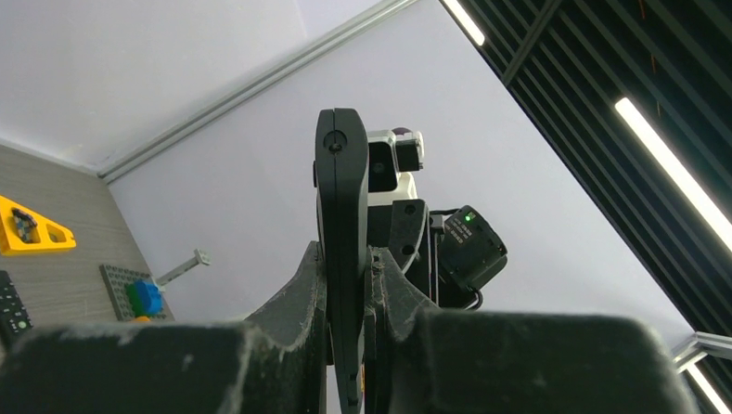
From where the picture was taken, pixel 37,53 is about sixty centimetres away.
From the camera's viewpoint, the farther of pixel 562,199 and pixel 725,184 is pixel 725,184.
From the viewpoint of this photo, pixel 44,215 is sixty-six centimetres away.
